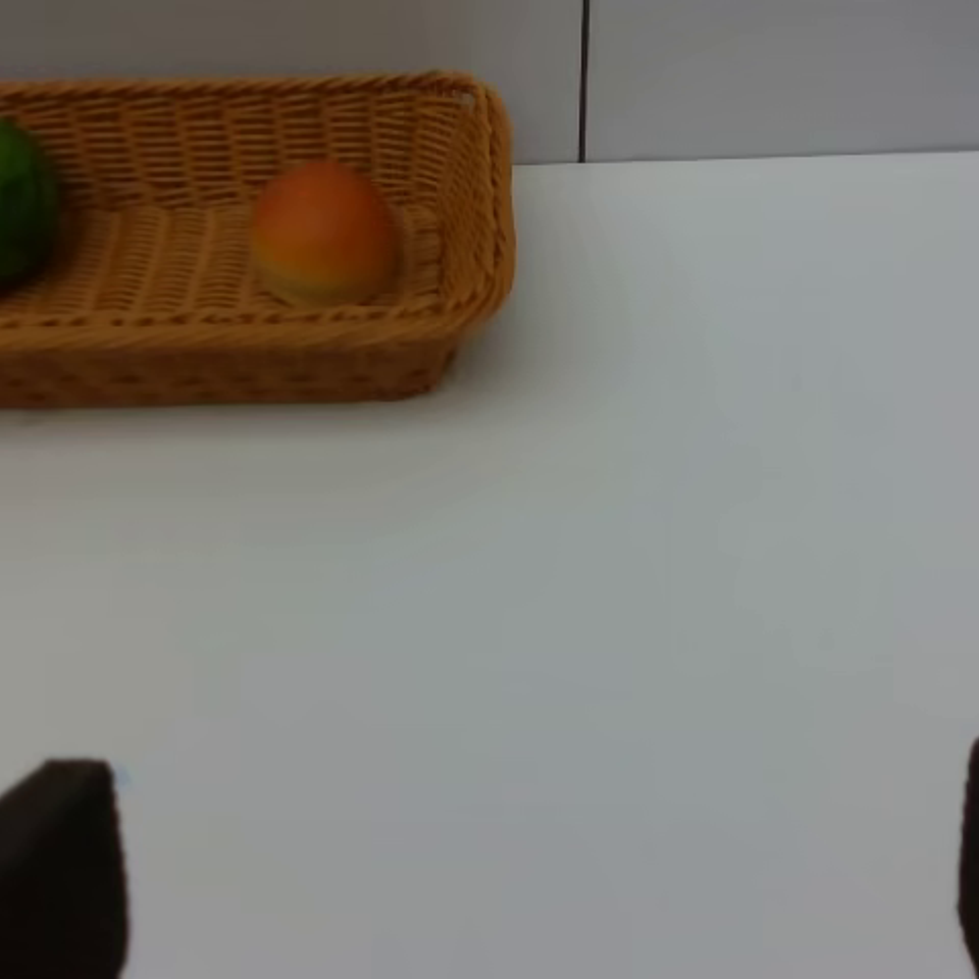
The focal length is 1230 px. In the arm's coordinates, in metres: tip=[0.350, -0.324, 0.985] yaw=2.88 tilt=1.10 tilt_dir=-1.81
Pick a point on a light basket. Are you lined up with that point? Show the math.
Light basket: at (158, 368)
Spot straight below the gripper: below the picture
Offset right in the picture ≈ -0.156 m
Offset up in the picture ≈ 0.321 m
Picture right, in the arm's axes = (cos(yaw), sin(yaw)) = (cos(2.88), sin(2.88)) = (-0.966, 0.259)
Picture up, in the arm's axes = (-sin(yaw), cos(yaw)) = (-0.259, -0.966)
Move = offset right × picture right + offset up × picture up = -0.156 × (-0.966, 0.259) + 0.321 × (-0.259, -0.966) = (0.068, -0.350) m
New position = tip + move = (0.350, -0.324) + (0.068, -0.350) = (0.418, -0.674) m
Distance to move = √(0.068² + (-0.350)²) = 0.357 m
Lined up (within 0.02 m)? 0.357 ≥ 0.02, so no
